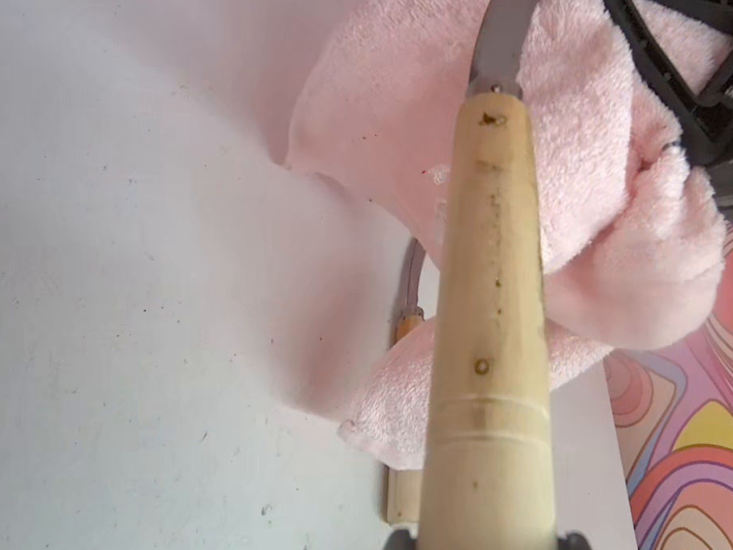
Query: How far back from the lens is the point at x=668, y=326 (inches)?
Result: Looks like 7.3 inches.
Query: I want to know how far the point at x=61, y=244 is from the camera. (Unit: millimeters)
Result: Its depth is about 236 millimeters.
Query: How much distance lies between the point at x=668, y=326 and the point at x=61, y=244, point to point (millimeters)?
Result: Straight line: 235 millimeters.
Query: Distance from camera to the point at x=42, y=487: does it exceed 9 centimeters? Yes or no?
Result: yes
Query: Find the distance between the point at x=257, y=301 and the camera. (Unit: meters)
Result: 0.302 meters from the camera.
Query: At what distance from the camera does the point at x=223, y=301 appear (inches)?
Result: Estimated at 11.2 inches.
